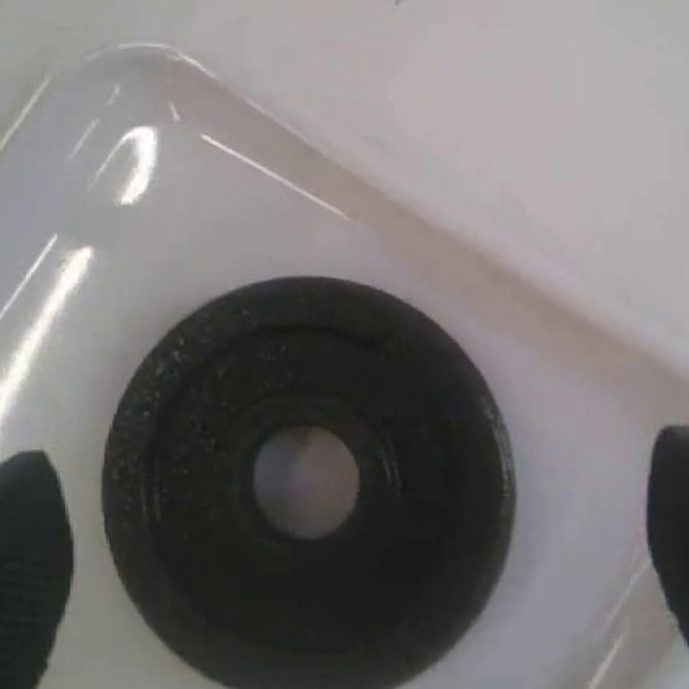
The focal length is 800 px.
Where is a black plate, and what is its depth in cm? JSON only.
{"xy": [424, 526], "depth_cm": 17.5}
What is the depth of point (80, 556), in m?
0.190
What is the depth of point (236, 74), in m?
0.207
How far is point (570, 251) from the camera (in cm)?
19.0
